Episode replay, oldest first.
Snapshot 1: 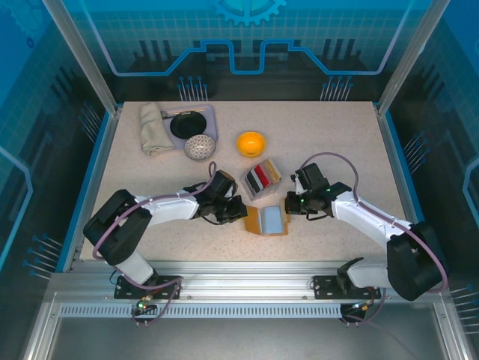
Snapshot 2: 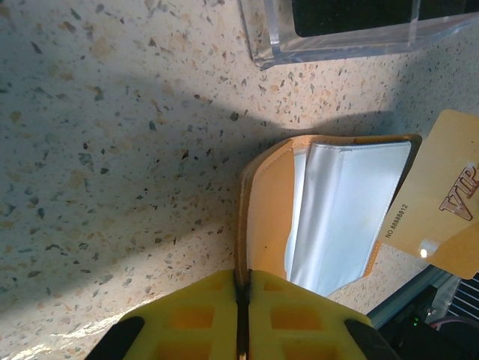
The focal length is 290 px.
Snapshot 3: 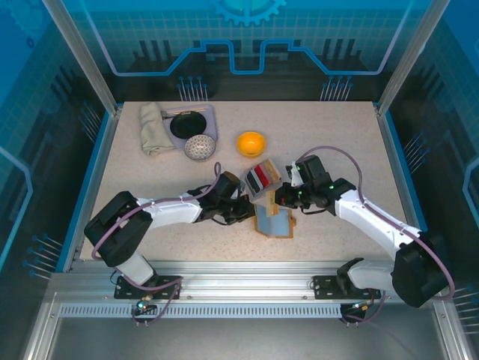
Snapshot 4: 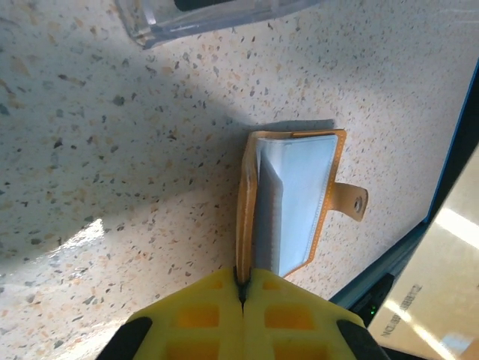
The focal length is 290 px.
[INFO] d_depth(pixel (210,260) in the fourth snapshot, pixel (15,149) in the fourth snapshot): 0.070 m
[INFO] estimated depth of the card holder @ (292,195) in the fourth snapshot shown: 0.173 m
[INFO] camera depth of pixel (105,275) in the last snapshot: 0.111 m
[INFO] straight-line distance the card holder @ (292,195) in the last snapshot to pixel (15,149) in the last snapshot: 0.133 m
